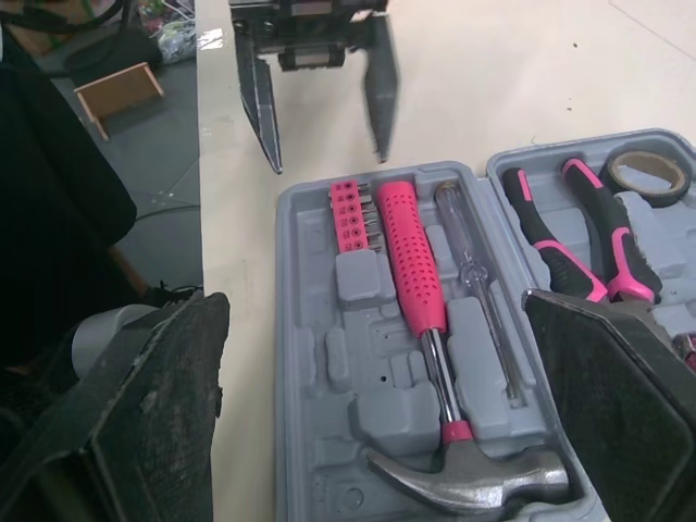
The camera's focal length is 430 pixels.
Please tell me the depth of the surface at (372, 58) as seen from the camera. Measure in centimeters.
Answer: 22 centimeters
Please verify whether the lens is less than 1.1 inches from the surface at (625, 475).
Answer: no
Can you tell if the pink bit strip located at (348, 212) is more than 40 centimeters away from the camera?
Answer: no
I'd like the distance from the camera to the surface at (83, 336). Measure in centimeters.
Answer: 35 centimeters
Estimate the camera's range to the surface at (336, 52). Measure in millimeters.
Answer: 232 millimeters
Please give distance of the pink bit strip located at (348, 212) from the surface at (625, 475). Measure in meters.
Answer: 0.19 meters
